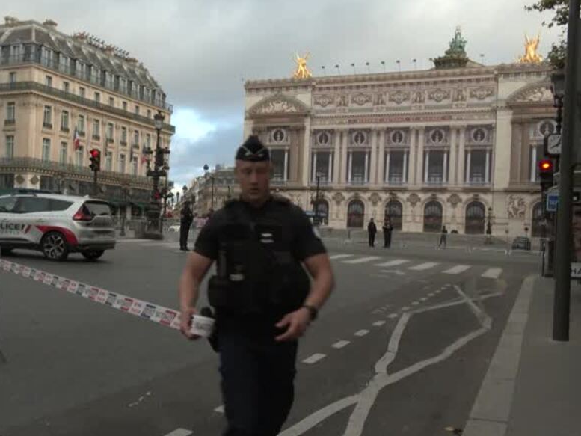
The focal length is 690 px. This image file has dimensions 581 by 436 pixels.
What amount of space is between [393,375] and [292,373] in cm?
372

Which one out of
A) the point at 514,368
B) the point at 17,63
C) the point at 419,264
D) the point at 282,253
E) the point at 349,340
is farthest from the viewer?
the point at 17,63

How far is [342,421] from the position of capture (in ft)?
16.5

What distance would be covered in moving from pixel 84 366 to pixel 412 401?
291 cm

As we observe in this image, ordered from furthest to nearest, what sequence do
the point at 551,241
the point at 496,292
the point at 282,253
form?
1. the point at 551,241
2. the point at 496,292
3. the point at 282,253

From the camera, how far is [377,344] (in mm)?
8233

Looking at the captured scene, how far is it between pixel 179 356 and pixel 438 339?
12.0 ft

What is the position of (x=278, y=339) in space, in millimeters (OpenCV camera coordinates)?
(-53, 527, 2984)

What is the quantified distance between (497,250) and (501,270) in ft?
91.7

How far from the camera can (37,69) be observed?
6630 cm

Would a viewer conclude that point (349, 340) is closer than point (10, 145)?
Yes

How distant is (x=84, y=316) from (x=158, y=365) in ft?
8.83

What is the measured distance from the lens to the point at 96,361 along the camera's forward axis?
633 cm

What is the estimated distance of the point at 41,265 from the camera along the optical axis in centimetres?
1503

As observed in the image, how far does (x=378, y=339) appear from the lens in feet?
28.2

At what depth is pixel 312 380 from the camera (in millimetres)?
6236

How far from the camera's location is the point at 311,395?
5681mm

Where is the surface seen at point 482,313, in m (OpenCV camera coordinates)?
(3.19, 1.60, 11.76)

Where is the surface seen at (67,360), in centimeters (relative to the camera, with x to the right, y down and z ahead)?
(-208, 134, 627)

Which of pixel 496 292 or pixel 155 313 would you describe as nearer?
pixel 155 313

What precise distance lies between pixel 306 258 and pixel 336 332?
5.79m

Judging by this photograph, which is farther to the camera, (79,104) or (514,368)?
(79,104)

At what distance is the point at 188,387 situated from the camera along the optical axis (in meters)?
5.71
